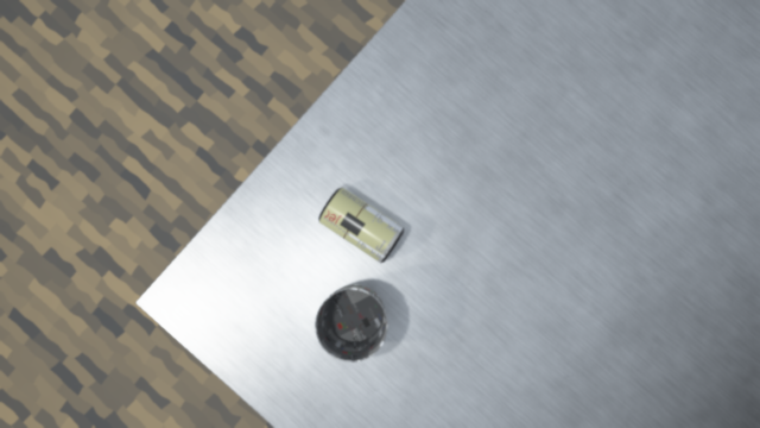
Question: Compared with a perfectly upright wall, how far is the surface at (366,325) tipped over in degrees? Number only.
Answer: 90

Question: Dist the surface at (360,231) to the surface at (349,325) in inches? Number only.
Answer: 6.3

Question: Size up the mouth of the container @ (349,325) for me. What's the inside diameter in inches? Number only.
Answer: 3.8

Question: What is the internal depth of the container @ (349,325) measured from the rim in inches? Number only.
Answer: 4.7

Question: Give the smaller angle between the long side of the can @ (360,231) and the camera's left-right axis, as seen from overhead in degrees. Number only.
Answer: 33

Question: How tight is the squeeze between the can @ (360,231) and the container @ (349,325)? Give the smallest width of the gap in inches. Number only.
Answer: 1.6

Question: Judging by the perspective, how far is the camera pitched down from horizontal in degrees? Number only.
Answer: 86

